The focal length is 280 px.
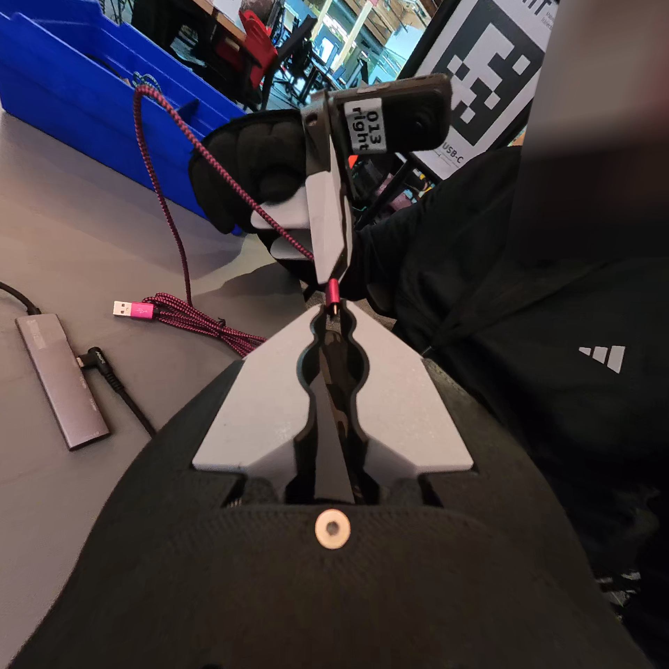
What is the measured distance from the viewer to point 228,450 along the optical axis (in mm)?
66

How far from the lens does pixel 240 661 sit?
3.7cm

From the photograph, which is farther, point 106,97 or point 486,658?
point 106,97

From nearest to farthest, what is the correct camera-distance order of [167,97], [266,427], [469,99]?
[266,427] → [167,97] → [469,99]

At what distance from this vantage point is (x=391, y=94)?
203 millimetres

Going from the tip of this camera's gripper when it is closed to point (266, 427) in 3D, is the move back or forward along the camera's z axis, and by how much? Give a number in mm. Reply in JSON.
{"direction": "back", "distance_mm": 80}

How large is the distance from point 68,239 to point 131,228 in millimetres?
64

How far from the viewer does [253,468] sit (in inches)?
2.47

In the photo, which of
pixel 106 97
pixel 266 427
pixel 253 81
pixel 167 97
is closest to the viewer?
pixel 266 427

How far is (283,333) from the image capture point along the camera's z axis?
10.9cm

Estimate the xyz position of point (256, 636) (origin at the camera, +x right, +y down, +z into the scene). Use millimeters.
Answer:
(-11, 41, 38)

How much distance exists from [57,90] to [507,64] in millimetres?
657

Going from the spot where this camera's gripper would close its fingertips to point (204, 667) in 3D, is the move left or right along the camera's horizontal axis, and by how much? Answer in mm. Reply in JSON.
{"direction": "left", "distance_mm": 17}

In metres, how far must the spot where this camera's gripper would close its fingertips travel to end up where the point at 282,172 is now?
0.104

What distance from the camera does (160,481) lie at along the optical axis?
0.060 metres

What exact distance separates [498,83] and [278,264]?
1.690ft

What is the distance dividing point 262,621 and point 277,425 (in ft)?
0.121

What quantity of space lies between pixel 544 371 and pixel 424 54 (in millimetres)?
602

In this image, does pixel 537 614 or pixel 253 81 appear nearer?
pixel 537 614

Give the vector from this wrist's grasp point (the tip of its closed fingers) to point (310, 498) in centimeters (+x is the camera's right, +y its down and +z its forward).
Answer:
(-2.2, 16.2, 9.8)

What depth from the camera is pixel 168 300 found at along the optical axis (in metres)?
0.265

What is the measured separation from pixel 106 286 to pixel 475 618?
32.5 cm

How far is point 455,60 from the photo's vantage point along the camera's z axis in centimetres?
50.5

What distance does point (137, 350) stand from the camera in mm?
238

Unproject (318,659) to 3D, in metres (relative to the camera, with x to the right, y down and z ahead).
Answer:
(-0.002, 0.043, 0.037)

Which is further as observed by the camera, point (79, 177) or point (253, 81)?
point (253, 81)

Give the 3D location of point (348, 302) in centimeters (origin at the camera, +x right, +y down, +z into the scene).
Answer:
(0.6, -1.5, 12.8)
